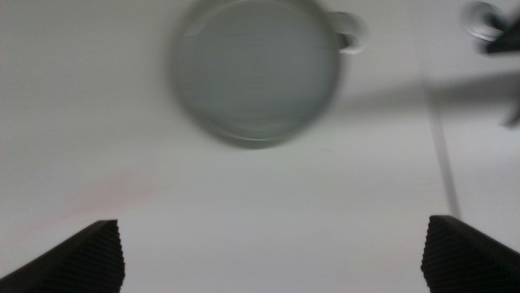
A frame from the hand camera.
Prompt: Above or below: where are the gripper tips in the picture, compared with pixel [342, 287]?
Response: above

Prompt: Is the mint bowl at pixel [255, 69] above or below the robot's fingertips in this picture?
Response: above

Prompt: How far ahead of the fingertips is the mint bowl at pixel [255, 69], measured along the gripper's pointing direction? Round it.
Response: approximately 0.31 m

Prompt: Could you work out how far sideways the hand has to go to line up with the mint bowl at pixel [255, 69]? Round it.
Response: 0.01 m left

